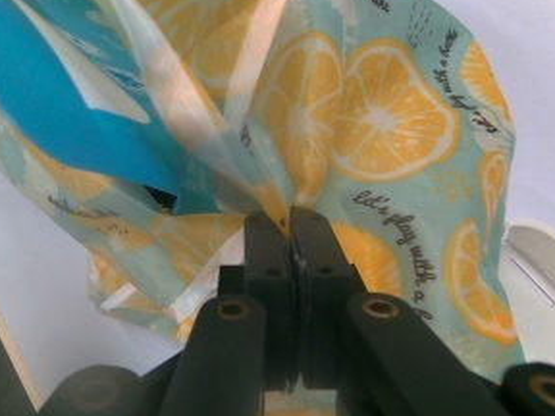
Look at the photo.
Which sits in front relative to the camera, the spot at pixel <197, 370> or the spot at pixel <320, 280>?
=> the spot at pixel <197, 370>
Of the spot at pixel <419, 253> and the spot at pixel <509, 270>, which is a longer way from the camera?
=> the spot at pixel <509, 270>
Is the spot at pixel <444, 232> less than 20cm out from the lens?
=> yes
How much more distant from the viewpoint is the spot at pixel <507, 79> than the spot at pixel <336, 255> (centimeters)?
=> 20.6cm
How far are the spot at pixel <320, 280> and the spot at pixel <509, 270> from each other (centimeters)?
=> 23.0cm
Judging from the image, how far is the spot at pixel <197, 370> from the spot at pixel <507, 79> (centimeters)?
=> 30.8cm
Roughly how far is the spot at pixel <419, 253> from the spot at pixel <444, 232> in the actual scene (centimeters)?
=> 1.1cm
